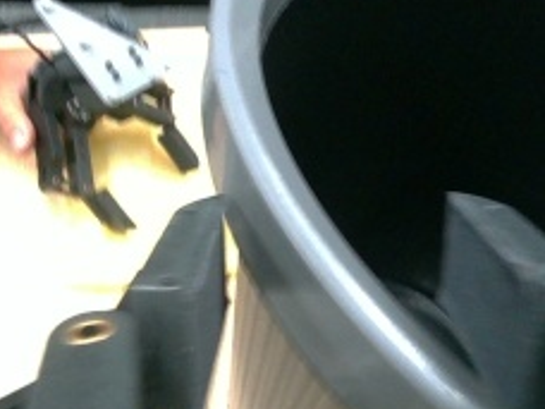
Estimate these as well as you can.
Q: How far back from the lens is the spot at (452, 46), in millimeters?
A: 214 millimeters
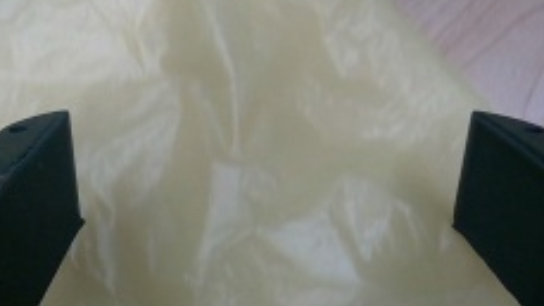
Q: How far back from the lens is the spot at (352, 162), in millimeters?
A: 121 millimeters
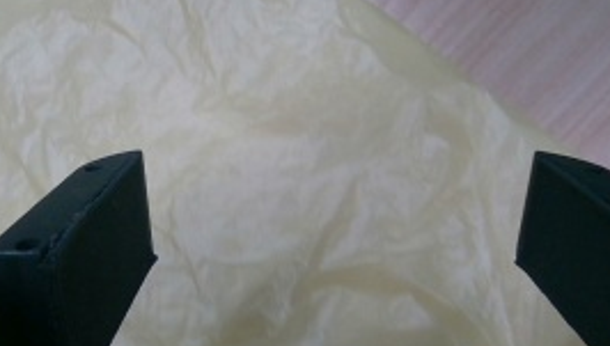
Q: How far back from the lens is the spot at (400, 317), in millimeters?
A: 126 millimeters
